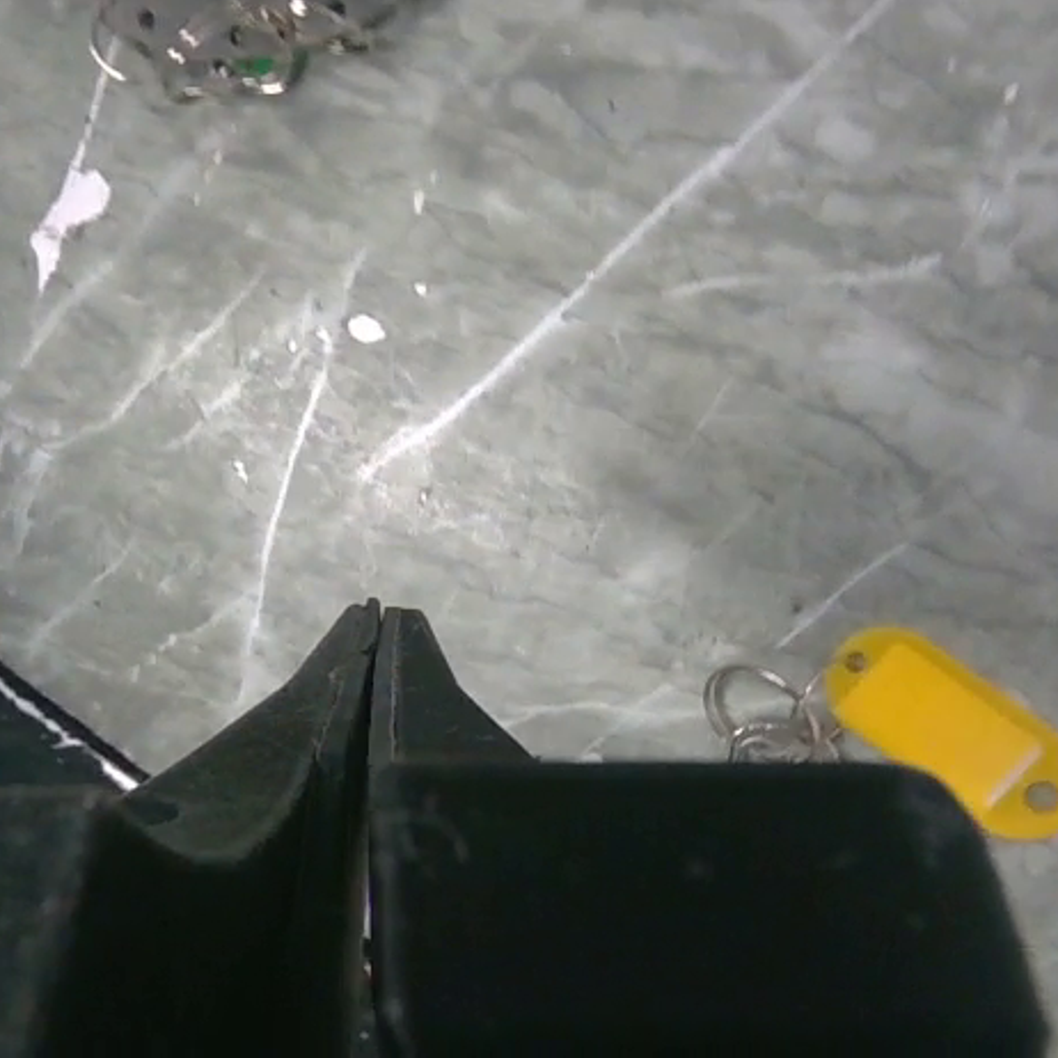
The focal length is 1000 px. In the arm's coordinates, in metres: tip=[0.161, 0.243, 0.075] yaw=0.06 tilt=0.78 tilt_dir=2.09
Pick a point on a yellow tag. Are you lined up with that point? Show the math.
Yellow tag: at (914, 701)
Going straight down, the gripper lands at: (527, 538)
Error right in the picture ~ 0.076 m
Error up in the picture ~ -0.024 m
Picture right, in the arm's axes = (cos(yaw), sin(yaw)) = (cos(0.06), sin(0.06)) = (0.998, 0.060)
Picture up, in the arm's axes = (-sin(yaw), cos(yaw)) = (-0.060, 0.998)
Move = error right * picture right + error up * picture up = 0.076 * (0.998, 0.060) + (-0.024) * (-0.060, 0.998) = (0.077, -0.019) m
Target = tip + move = (0.161, 0.243) + (0.077, -0.019) = (0.238, 0.224) m
Distance to move = sqrt(0.077**2 + (-0.019)**2) = 0.079 m
Lined up (within 0.02 m)? 0.079 >= 0.02, so no
